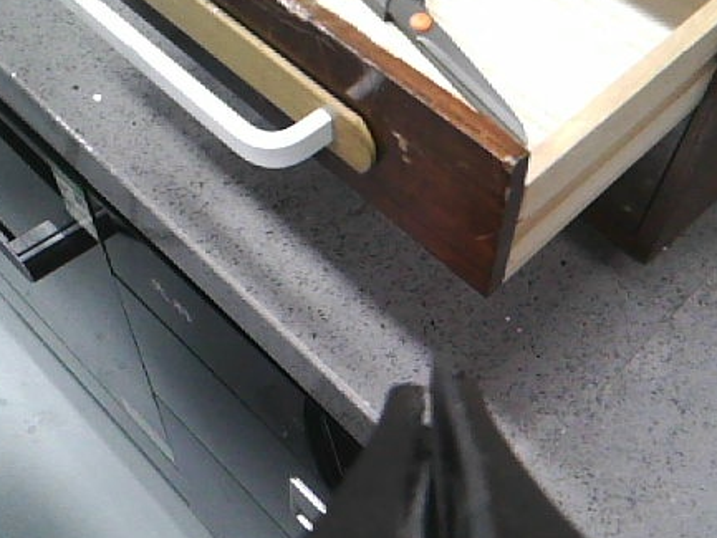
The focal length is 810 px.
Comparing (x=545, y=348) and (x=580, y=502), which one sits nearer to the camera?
(x=580, y=502)

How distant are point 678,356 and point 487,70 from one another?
178mm

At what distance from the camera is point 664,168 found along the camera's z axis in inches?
15.35

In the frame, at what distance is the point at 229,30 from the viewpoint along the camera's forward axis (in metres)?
0.311

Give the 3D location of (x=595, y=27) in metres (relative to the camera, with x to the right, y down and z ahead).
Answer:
(0.110, -0.112, 0.368)

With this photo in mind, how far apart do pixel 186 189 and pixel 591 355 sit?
0.778 feet

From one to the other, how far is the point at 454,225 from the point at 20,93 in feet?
1.142

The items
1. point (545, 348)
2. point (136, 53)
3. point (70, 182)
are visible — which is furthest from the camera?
point (70, 182)

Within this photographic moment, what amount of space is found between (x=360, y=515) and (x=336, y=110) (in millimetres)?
221

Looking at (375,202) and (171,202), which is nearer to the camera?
(375,202)

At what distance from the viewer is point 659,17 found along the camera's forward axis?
1.215 ft

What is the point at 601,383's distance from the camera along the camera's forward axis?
0.399 metres

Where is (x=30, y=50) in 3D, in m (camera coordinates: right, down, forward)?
(-0.204, -0.137, 0.522)

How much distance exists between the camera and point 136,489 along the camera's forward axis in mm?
1245

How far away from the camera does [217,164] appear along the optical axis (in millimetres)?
473

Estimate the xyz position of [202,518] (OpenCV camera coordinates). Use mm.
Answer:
(-209, 338, 1156)

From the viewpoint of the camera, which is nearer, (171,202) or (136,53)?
(136,53)

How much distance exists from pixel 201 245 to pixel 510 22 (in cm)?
19.8

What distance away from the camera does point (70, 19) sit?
54.1cm

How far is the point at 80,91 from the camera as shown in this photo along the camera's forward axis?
50.2 centimetres

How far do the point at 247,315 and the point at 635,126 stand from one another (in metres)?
0.225

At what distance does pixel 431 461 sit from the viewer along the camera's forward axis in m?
0.092

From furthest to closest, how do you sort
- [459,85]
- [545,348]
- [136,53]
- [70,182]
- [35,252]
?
[35,252] → [70,182] → [545,348] → [459,85] → [136,53]
